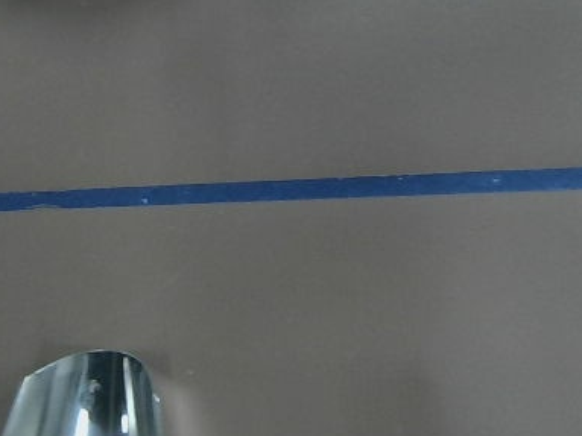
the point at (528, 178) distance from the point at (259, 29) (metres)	0.147
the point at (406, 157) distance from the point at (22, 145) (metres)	0.198
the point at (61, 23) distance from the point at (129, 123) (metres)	0.066
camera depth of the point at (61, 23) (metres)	0.359
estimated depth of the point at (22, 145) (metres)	0.364
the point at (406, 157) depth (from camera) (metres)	0.332
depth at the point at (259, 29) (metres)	0.343
